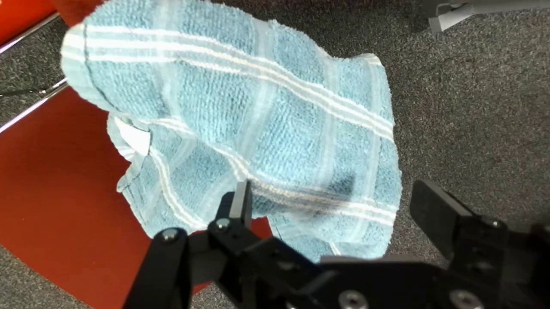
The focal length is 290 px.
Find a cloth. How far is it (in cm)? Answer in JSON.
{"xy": [240, 94], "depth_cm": 14.0}
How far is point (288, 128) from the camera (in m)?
0.147
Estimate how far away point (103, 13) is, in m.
0.127
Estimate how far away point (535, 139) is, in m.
1.172
